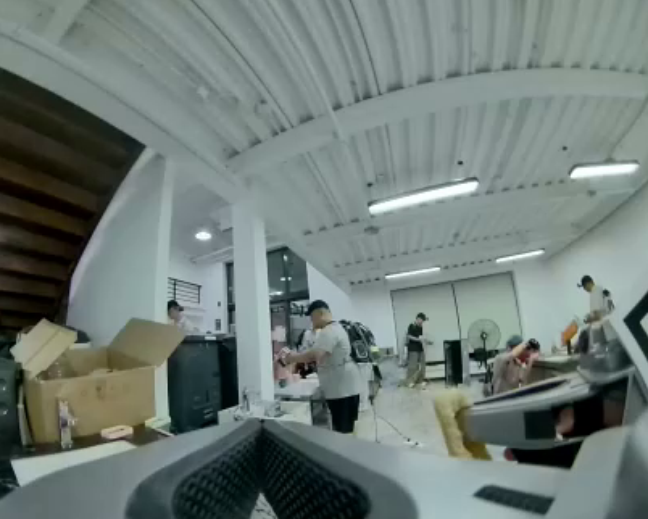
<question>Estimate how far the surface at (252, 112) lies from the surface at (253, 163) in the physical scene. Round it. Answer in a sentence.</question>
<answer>The straight-line distance between the surface at (253, 163) and the surface at (252, 112) is 0.4 metres.</answer>
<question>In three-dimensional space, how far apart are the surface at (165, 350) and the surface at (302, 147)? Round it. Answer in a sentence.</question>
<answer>The straight-line distance between the surface at (165, 350) and the surface at (302, 147) is 1.7 metres.</answer>
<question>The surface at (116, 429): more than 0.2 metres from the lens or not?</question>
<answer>yep</answer>
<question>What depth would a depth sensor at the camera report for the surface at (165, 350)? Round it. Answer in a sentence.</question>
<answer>The z-distance from the camera to the surface at (165, 350) is 0.9 metres.</answer>
